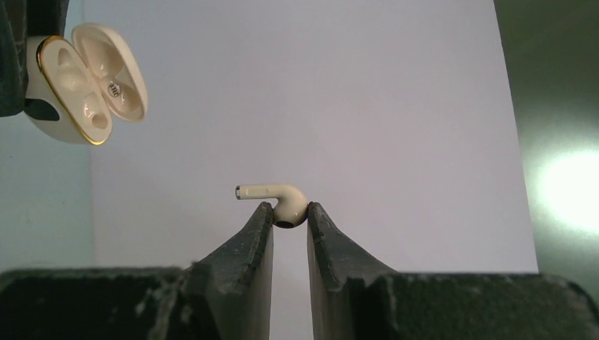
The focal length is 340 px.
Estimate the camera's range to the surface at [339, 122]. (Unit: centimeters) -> 71.0cm
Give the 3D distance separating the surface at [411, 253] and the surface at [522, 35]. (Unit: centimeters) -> 109.2cm
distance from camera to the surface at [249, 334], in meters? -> 0.062m
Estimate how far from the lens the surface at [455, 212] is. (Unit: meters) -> 0.702m
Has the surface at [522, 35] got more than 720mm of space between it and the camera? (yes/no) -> yes
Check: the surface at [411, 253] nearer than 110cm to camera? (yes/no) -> yes
